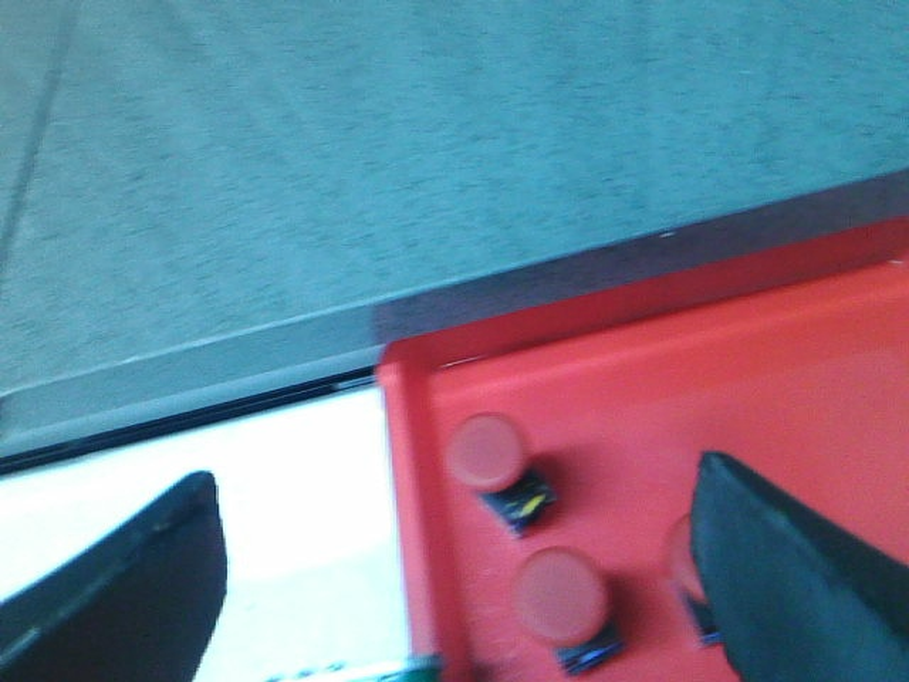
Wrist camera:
required lateral move for the red tray @ column 784, row 377: right
